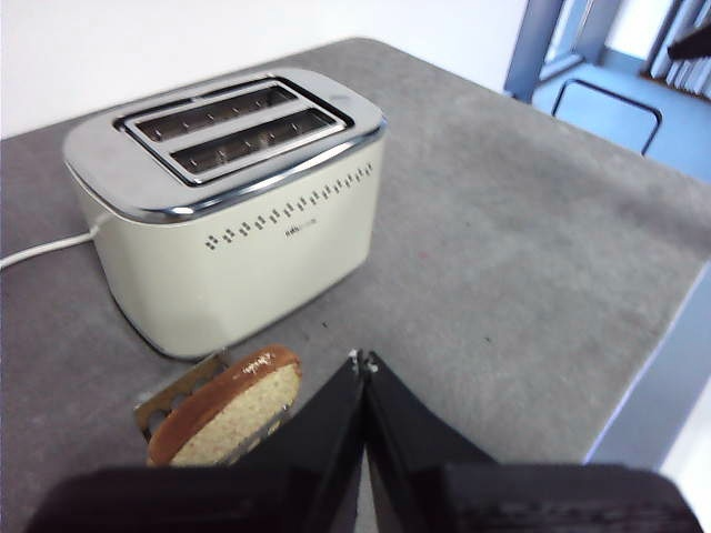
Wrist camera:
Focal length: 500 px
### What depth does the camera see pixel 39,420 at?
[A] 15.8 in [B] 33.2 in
A

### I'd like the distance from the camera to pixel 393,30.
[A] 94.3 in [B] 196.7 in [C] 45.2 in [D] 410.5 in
C

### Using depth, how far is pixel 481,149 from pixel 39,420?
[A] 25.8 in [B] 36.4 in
A

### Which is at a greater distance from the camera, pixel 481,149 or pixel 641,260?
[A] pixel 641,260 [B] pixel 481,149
B

